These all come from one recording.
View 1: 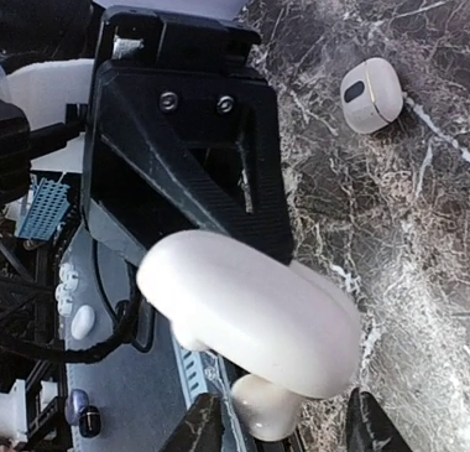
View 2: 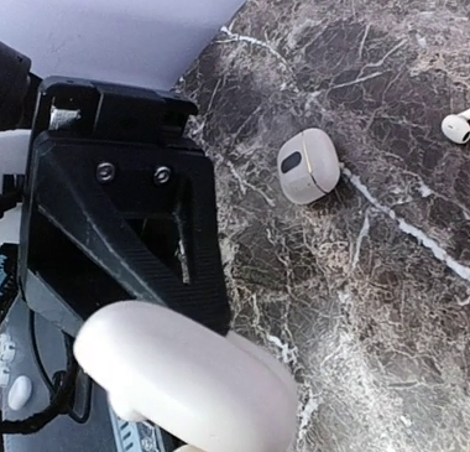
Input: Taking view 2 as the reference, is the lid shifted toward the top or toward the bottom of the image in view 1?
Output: toward the top
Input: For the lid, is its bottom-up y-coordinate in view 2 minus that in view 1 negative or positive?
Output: negative
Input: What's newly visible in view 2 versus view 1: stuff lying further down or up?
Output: up
